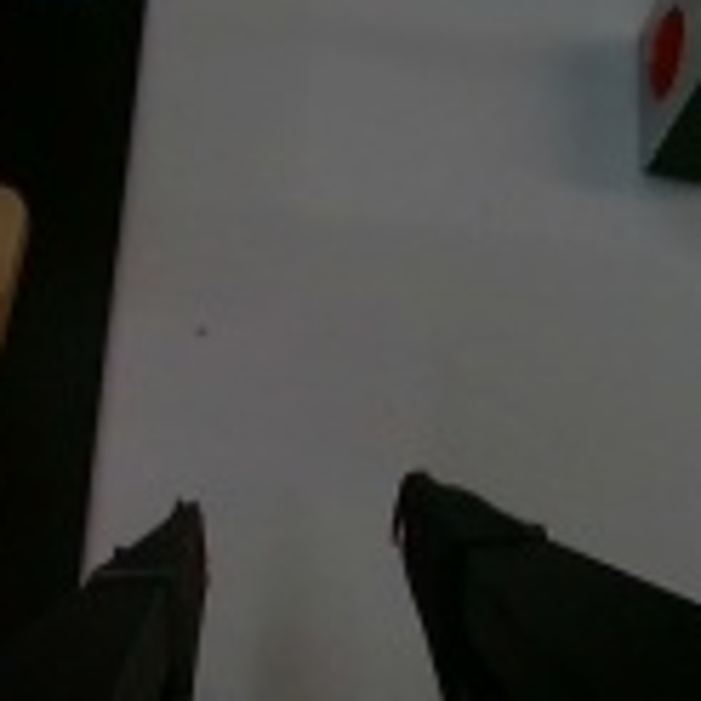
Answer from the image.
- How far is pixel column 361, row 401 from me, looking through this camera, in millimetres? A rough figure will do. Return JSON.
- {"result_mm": 213}
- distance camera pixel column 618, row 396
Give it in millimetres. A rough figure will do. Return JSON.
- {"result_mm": 223}
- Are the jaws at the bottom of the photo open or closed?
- Open
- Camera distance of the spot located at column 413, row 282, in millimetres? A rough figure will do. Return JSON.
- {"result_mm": 224}
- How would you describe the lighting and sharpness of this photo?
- Dim and blurry
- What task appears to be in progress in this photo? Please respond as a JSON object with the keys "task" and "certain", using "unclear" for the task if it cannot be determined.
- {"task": "unclear", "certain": false}
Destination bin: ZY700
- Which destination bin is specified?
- ZY700
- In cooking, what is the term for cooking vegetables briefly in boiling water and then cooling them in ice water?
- Blanching
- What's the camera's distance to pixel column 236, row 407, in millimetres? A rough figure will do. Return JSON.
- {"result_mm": 208}
